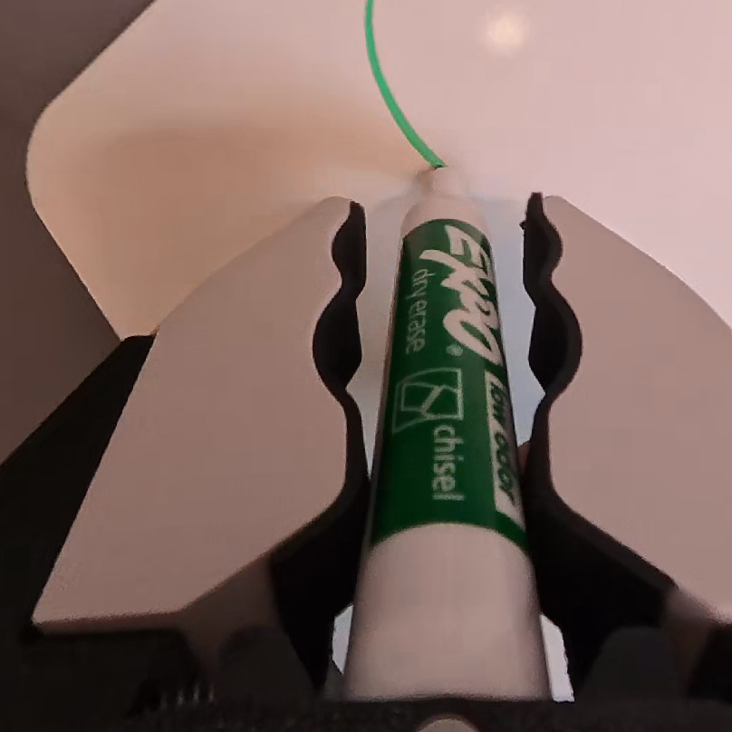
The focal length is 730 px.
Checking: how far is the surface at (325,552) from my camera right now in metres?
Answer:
0.074 meters
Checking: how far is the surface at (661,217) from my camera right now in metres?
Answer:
0.146 meters
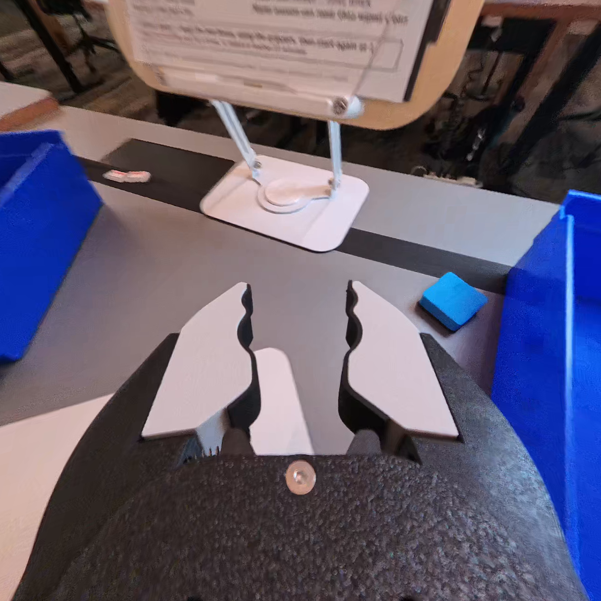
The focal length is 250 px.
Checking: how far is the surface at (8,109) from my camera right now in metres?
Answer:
0.539 meters
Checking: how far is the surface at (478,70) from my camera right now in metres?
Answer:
1.023 meters
